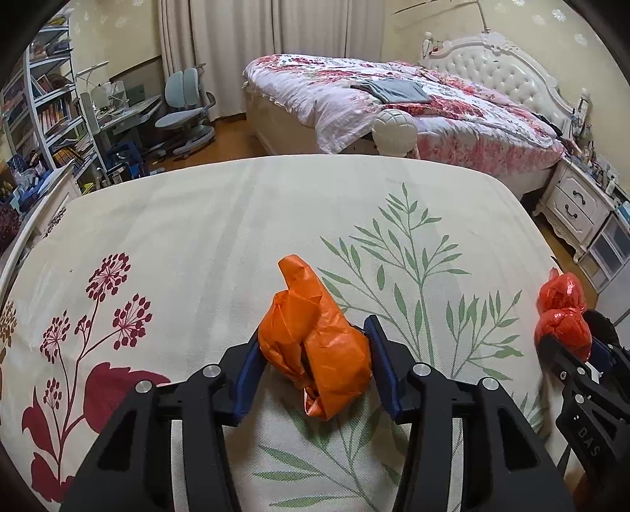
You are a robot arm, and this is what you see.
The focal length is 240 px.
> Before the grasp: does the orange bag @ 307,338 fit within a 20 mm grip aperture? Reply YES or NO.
NO
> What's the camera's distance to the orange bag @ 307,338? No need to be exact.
4 in.
